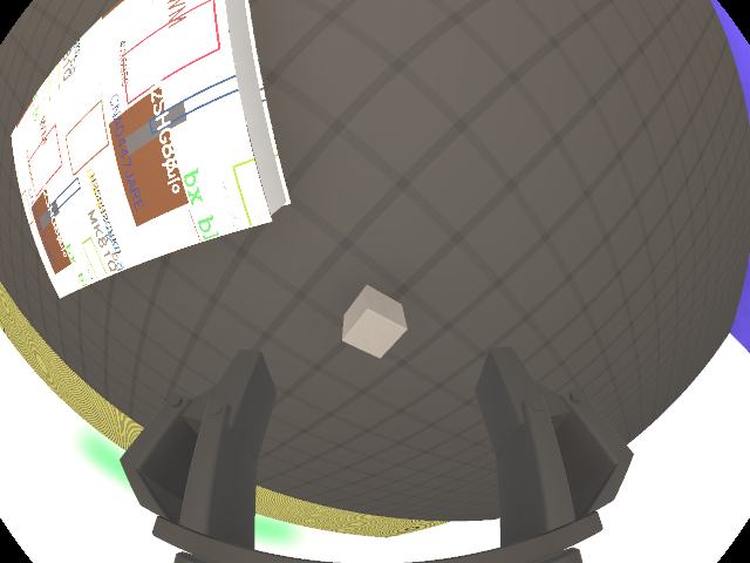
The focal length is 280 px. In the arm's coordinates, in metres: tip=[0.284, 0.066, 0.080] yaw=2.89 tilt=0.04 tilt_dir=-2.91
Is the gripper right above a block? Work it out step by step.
Block: at (374, 323)
Where the gripper would land: (369, 270)
Error right in the image ≈ 0.002 m
Error up in the image ≈ -0.019 m
Image right, in the arm's axes = (cos(yaw), sin(yaw)) = (cos(2.89), sin(2.89)) = (-0.969, 0.249)
Image up, in the arm's axes = (-sin(yaw), cos(yaw)) = (-0.249, -0.969)
Move = error right · image right + error up · image up = 0.002 · (-0.969, 0.249) + (-0.019) · (-0.249, -0.969) = (0.003, 0.019) m
Goal = tip + move = (0.284, 0.066) + (0.003, 0.019) = (0.287, 0.085) m
Length of the move = √(0.003² + 0.019²) = 0.019 m
Lined up (within 0.02 m)? 0.019 < 0.02, so yes
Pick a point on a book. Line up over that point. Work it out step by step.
Book: at (150, 141)
Where the gripper would land: (369, 270)
Error right in the image ≈ -0.102 m
Error up in the image ≈ 0.089 m
Image right, in the arm's axes = (cos(yaw), sin(yaw)) = (cos(2.89), sin(2.89)) = (-0.969, 0.249)
Image up, in the arm's axes = (-sin(yaw), cos(yaw)) = (-0.249, -0.969)
Move = error right · image right + error up · image up = -0.102 · (-0.969, 0.249) + 0.089 · (-0.249, -0.969) = (0.077, -0.112) m
Goal = tip + move = (0.284, 0.066) + (0.077, -0.112) = (0.361, -0.046) m
Length of the move = √(0.077² + (-0.112)²) = 0.136 m
Lined up before the move (within 0.02 m)? 0.136 ≥ 0.02, so no
